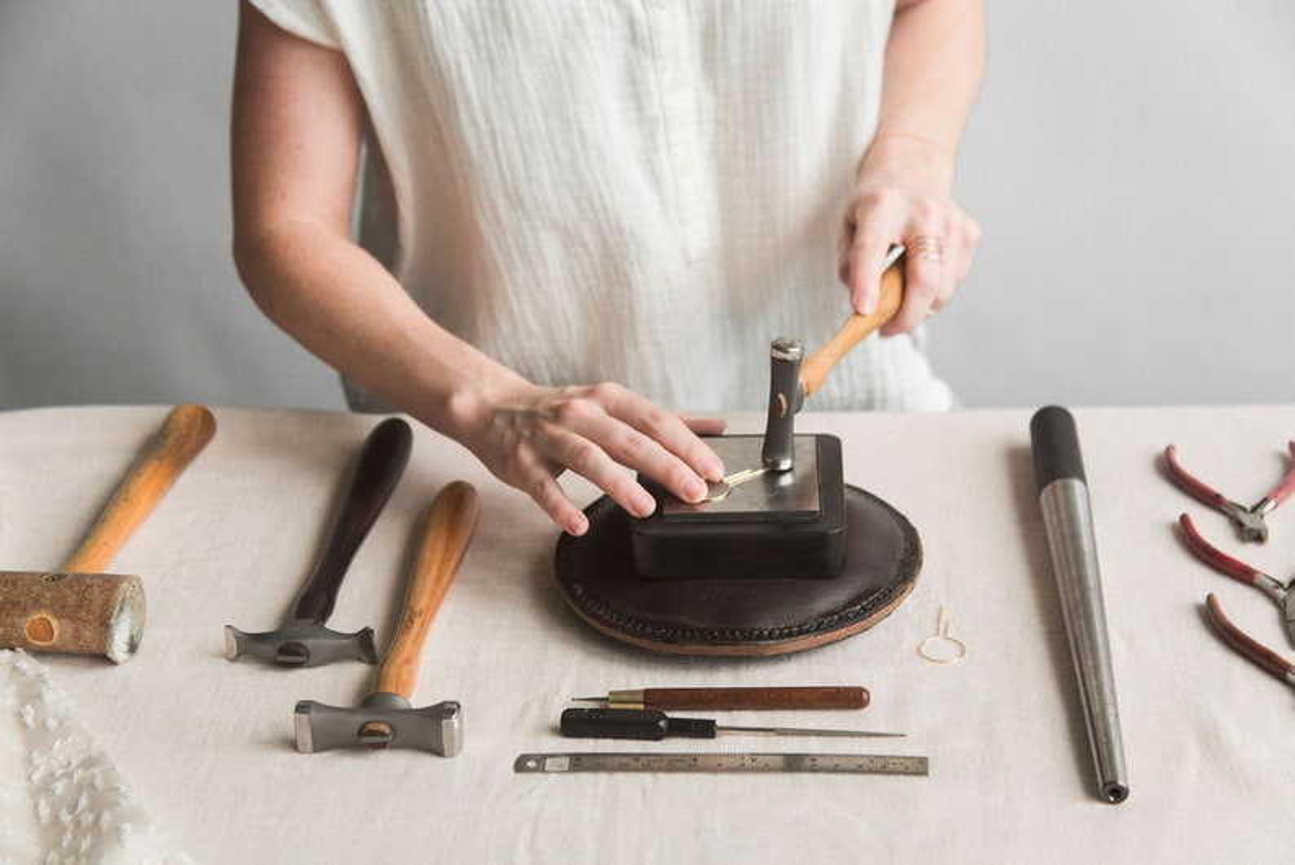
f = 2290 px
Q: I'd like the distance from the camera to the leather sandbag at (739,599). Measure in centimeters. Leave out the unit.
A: 99.1
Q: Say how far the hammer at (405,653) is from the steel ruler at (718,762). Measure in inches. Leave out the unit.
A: 6.0
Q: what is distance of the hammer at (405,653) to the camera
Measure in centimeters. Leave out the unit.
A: 98.8
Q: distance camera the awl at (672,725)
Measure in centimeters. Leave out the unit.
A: 94.3
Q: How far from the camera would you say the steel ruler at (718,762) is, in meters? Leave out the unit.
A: 0.922
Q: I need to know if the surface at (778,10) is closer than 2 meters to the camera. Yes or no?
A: yes
